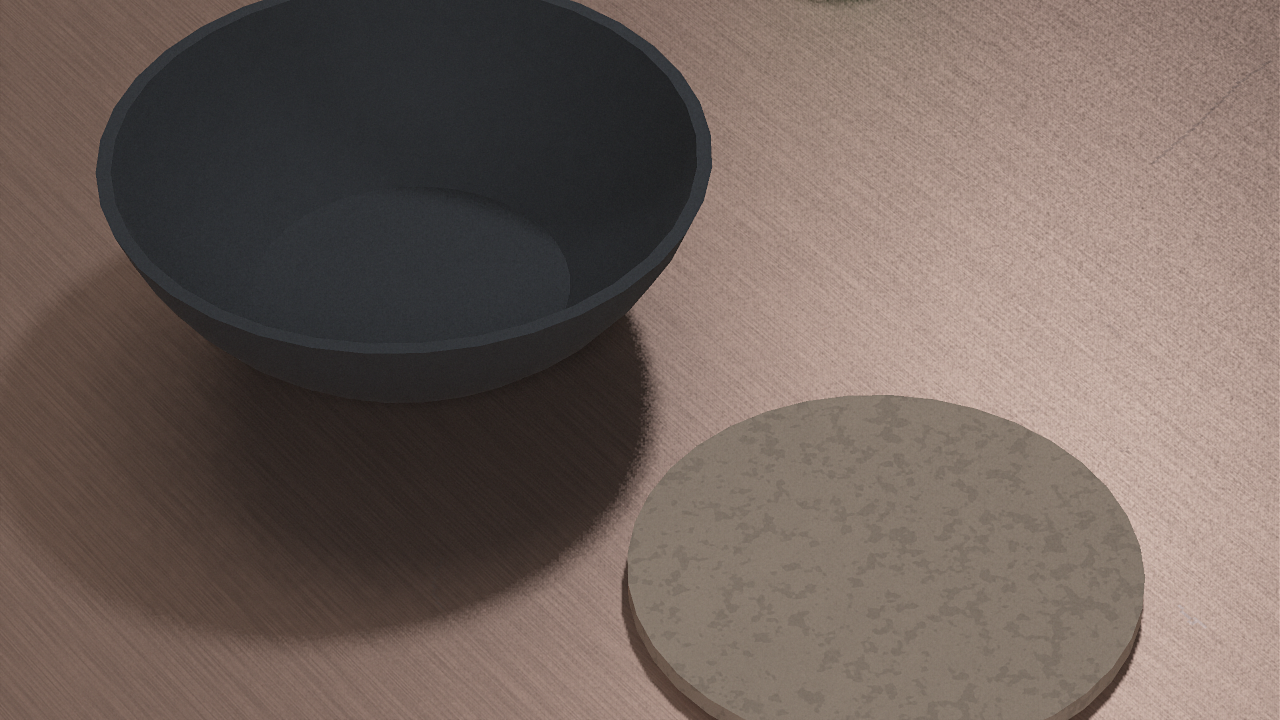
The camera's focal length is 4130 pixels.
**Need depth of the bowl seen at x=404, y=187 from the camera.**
0.874 metres.

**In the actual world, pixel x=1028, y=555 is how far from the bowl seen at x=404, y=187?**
0.168 metres.

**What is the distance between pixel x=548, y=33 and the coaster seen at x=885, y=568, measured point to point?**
0.151 metres.

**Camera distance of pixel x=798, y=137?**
0.894 metres.

